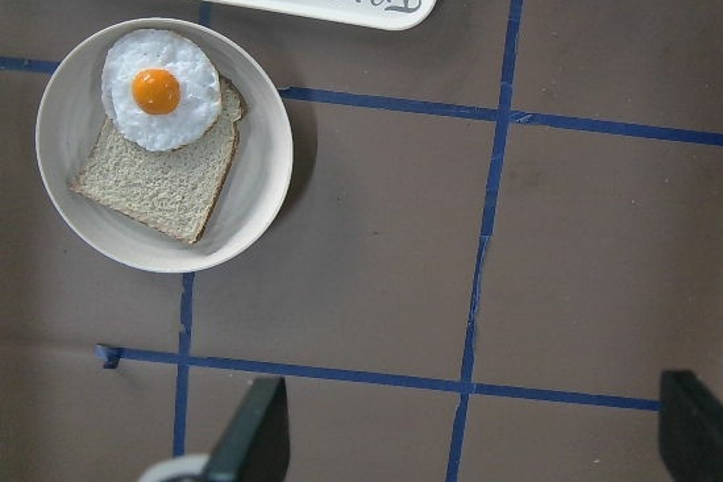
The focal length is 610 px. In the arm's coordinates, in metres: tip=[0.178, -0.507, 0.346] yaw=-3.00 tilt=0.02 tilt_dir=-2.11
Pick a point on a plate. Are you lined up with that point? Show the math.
Plate: pixel (71, 116)
Where the gripper would land: (433, 196)
Offset right in the picture ≈ -0.286 m
Offset up in the picture ≈ 0.074 m
Picture right, in the arm's axes = (cos(yaw), sin(yaw)) = (cos(-3.00), sin(-3.00)) = (-0.990, -0.141)
Picture up, in the arm's axes = (-sin(yaw), cos(yaw)) = (0.141, -0.990)
Move = offset right * picture right + offset up * picture up = -0.286 * (-0.990, -0.141) + 0.074 * (0.141, -0.990) = (0.294, -0.033) m
New position = tip + move = (0.178, -0.507) + (0.294, -0.033) = (0.472, -0.540) m
Distance to move = sqrt(0.294^2 + (-0.033)^2) = 0.296 m
Lined up (within 0.02 m)? 0.296 >= 0.02, so no
